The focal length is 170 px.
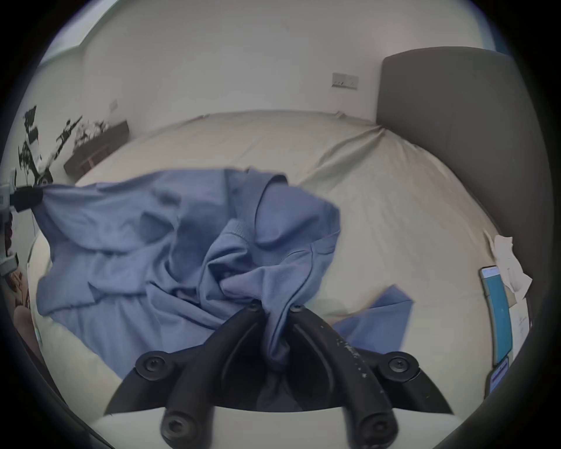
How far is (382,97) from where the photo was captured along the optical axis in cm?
71.2

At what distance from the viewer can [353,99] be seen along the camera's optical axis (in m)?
0.847

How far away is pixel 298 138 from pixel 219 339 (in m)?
0.489

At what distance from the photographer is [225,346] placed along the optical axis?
56 millimetres

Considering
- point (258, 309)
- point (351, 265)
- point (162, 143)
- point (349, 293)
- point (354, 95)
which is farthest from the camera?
point (354, 95)

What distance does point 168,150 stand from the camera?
1.530 feet

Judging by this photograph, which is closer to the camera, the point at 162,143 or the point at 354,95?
the point at 162,143

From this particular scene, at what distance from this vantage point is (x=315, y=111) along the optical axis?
955 millimetres

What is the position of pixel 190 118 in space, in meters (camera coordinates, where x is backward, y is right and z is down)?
(-1.034, -0.732, -0.857)

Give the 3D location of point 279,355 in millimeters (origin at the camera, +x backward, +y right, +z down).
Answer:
(-78, -1, 77)

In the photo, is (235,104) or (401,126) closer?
(401,126)

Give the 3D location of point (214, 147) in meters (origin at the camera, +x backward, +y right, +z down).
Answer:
(-0.419, -0.190, -0.223)

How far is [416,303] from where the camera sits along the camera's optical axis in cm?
11.2

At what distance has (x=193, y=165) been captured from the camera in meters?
0.338

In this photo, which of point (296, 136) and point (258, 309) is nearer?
point (258, 309)

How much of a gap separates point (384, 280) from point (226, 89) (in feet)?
4.414

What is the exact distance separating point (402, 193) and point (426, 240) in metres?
0.113

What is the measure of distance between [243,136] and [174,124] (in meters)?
0.998

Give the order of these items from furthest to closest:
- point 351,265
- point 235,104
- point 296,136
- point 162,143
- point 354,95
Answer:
point 235,104, point 354,95, point 162,143, point 296,136, point 351,265

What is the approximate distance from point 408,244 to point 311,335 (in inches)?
6.99

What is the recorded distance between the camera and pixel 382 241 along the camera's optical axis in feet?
0.565

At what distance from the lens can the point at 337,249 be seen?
16.5 centimetres

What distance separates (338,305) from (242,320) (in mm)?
88
